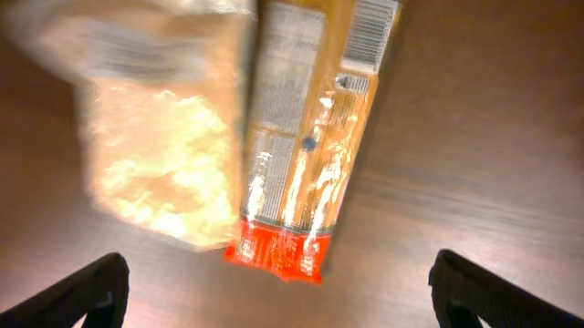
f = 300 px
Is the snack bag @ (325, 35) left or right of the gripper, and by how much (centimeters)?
right by 2.1
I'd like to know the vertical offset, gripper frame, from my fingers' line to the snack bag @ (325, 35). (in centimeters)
up by 6.3
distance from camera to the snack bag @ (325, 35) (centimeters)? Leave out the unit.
19.0
